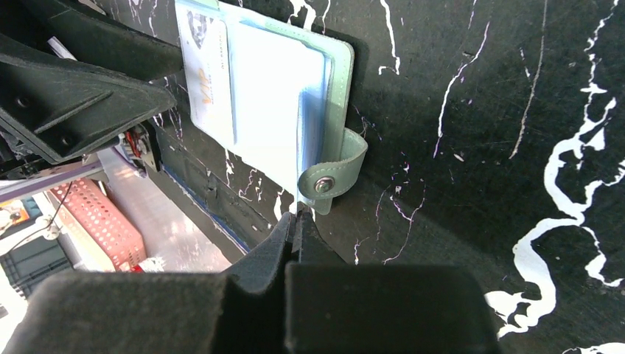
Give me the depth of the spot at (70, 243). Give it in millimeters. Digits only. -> 2311
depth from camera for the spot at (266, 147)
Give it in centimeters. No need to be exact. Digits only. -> 21
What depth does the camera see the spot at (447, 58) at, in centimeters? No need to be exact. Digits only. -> 12
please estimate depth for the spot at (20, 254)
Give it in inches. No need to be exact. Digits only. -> 91
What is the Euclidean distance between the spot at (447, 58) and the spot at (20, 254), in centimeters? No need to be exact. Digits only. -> 315
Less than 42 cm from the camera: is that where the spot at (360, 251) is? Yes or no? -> Yes.
